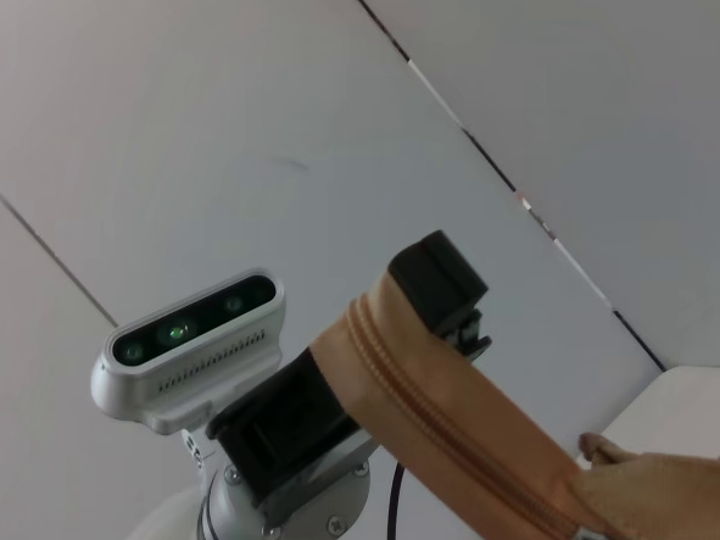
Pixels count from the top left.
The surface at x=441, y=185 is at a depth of 76.7 centimeters.
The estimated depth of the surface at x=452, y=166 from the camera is 77.0 centimeters.
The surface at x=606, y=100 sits 61.5 centimeters from the camera.
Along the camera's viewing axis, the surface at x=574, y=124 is 66.2 centimeters out.
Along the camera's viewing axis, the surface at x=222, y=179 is 73.0 centimeters out.
